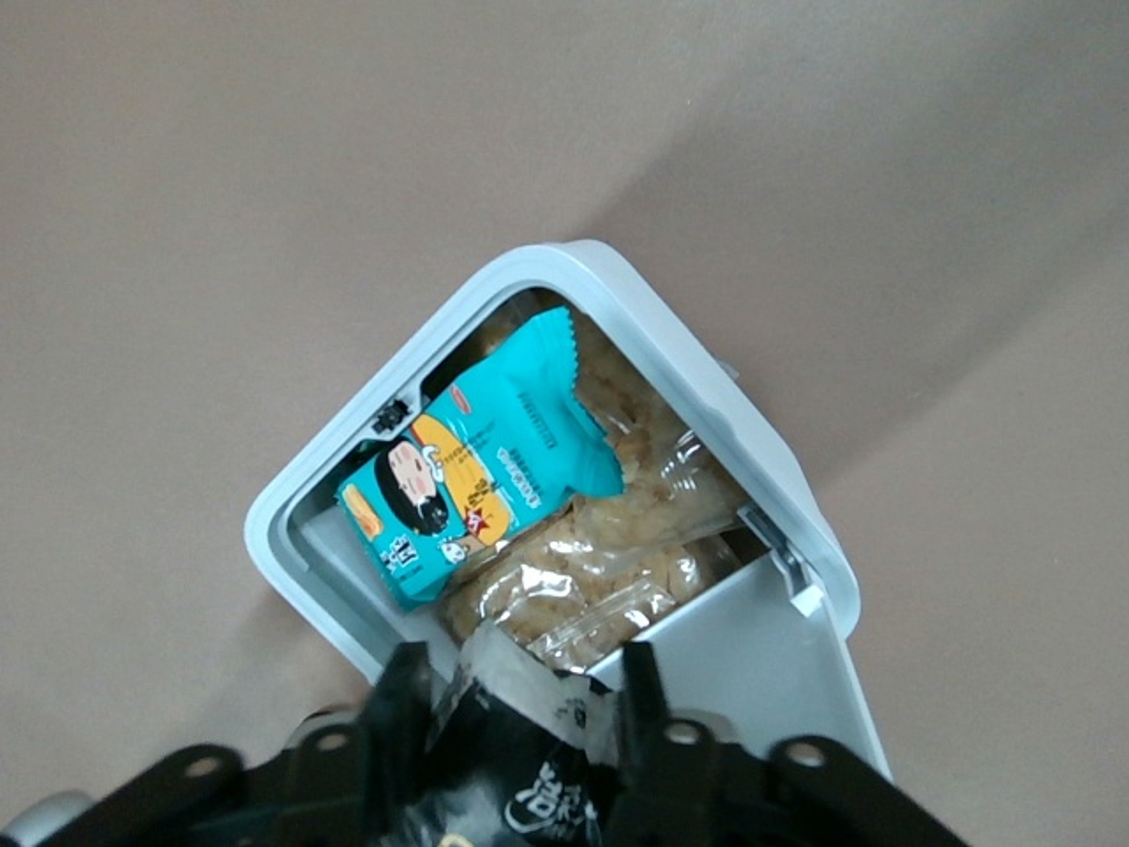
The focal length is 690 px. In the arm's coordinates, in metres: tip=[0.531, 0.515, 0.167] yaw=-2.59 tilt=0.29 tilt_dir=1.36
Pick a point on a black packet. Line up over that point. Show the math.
Black packet: at (530, 768)
Spot straight below the gripper: (524, 674)
Gap right in the image: about 0.010 m
Gap up in the image: about 0.008 m (as if seen from straight overhead; perspective puts the point's pixel below the landing spot)
Image right, in the arm's axes = (cos(yaw), sin(yaw)) = (cos(-2.59), sin(-2.59)) = (-0.852, -0.524)
Image up, in the arm's axes = (-sin(yaw), cos(yaw)) = (0.524, -0.852)
Move = gap right * image right + gap up * image up = 0.010 * (-0.852, -0.524) + 0.008 * (0.524, -0.852) = (-0.004, -0.012) m
New position = tip + move = (0.531, 0.515) + (-0.004, -0.012) = (0.527, 0.503) m
Length of the move = sqrt((-0.004)^2 + (-0.012)^2) = 0.013 m
Lined up already (within 0.02 m)? 0.013 < 0.02, so yes
